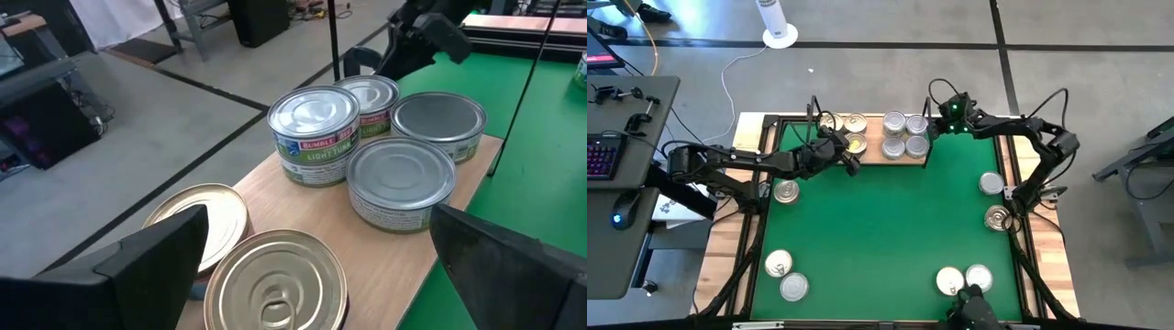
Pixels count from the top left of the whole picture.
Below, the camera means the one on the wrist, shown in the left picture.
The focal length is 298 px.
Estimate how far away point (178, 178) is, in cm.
175.8
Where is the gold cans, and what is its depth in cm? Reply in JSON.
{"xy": [276, 279], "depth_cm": 18.6}
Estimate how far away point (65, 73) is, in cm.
213.4
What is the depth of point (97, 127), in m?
2.335
